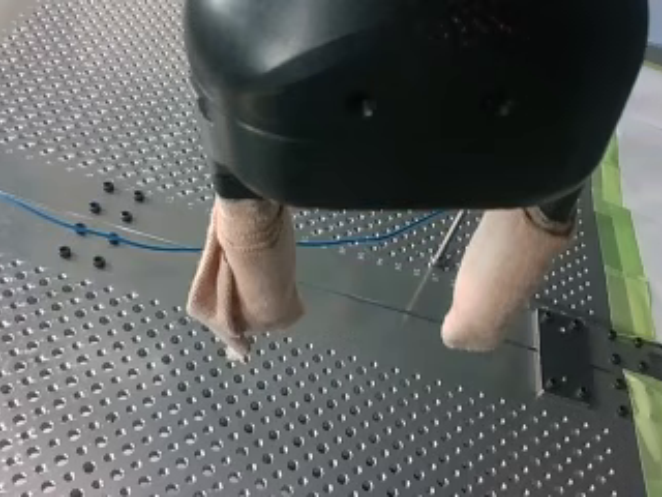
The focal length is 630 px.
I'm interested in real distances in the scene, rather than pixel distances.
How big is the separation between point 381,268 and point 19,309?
1.074 ft

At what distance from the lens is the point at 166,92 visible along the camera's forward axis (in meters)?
0.74

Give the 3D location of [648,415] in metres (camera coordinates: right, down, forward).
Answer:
(0.297, 0.156, 0.580)

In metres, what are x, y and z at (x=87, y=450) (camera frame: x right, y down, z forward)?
(-0.174, 0.145, 0.452)

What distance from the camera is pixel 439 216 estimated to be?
2.313 ft

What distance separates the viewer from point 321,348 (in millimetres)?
554

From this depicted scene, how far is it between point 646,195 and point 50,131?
72.6 centimetres

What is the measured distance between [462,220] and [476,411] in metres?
0.23

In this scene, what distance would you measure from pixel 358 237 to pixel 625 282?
30.9cm

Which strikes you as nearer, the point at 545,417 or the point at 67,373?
the point at 67,373

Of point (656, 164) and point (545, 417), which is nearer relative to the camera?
point (545, 417)

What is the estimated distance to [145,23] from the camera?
82.4 centimetres

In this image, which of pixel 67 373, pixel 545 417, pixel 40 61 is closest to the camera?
pixel 67 373

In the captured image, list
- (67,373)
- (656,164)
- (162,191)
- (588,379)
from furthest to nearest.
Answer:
(656,164), (162,191), (588,379), (67,373)

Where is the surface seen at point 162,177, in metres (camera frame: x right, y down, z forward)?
(-0.172, -0.073, 0.650)

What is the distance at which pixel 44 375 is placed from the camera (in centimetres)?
48.6

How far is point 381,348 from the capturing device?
56.8 cm

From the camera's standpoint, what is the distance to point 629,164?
870 mm

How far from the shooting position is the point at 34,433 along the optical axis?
1.486ft

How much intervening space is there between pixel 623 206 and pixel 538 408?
1.188 feet

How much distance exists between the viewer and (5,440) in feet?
1.46

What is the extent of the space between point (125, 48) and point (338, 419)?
0.53 m
